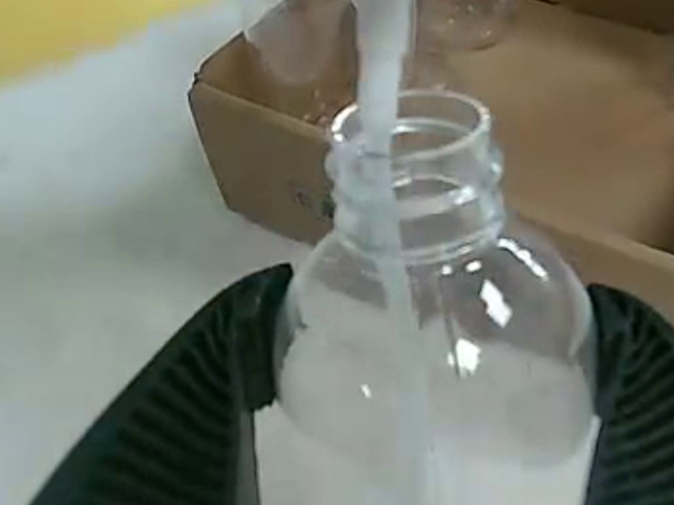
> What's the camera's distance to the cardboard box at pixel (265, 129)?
~10.0 inches.
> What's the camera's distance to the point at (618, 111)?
~12.8 inches.
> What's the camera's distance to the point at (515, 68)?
~13.7 inches.
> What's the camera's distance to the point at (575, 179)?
~12.0 inches.
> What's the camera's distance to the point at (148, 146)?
~13.5 inches.
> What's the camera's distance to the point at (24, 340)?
~11.1 inches.
